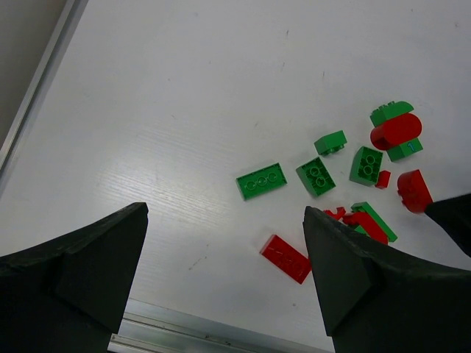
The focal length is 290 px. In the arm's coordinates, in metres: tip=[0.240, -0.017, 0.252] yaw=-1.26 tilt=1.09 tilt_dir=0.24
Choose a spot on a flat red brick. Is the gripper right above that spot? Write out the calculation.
Flat red brick: pixel (285, 258)
Spot straight below the gripper: (207, 228)
Error right in the image ≈ 0.100 m
Error up in the image ≈ -0.037 m
Image right, in the arm's axes = (cos(yaw), sin(yaw)) = (cos(-1.26), sin(-1.26)) = (0.306, -0.952)
Image up, in the arm's axes = (-sin(yaw), cos(yaw)) = (0.952, 0.306)
Move = error right · image right + error up · image up = 0.100 · (0.306, -0.952) + (-0.037) · (0.952, 0.306) = (-0.005, -0.107) m
New position = tip + move = (0.240, -0.017) + (-0.005, -0.107) = (0.235, -0.124) m
Length of the move = √((-0.005)² + (-0.107)²) = 0.107 m
Lined up (within 0.02 m)? 0.107 ≥ 0.02, so no
